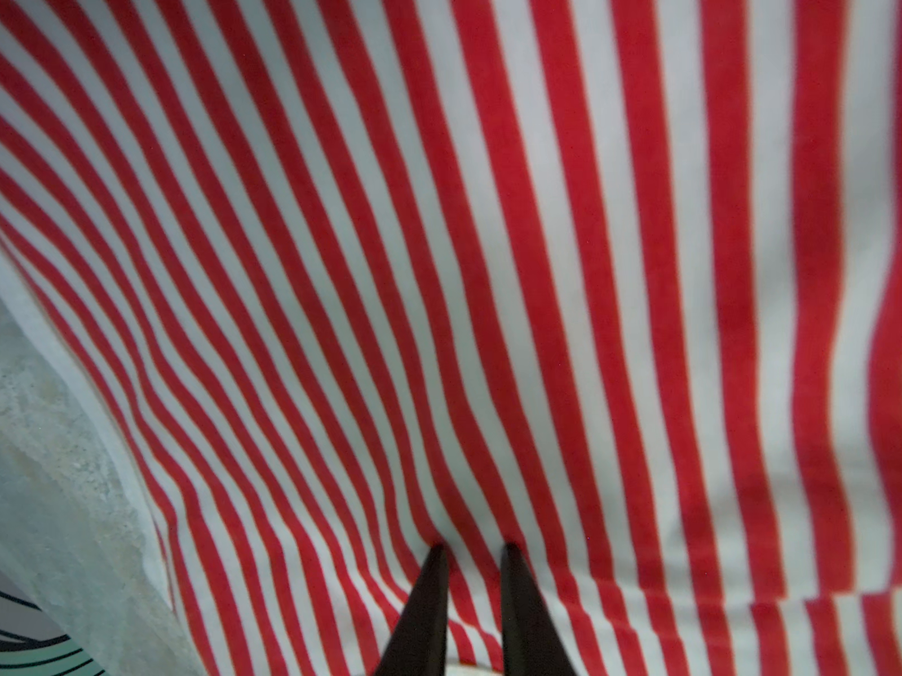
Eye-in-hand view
The gripper should point straight at the striped cloth at 518,293. How far must it move in each in-plane direction?
10 mm right; 65 mm up

